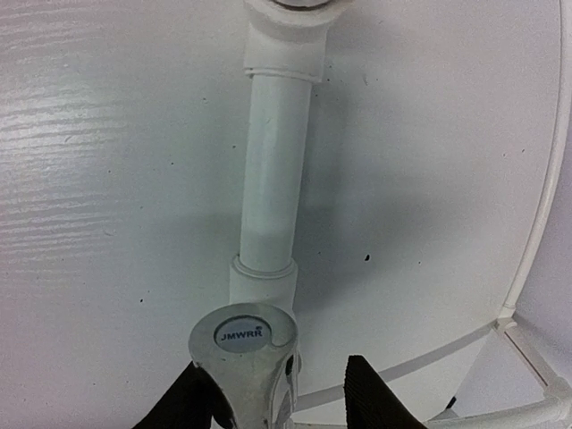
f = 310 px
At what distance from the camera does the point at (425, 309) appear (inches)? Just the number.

10.2

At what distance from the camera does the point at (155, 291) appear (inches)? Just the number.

6.0

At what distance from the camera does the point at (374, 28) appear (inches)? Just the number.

5.8

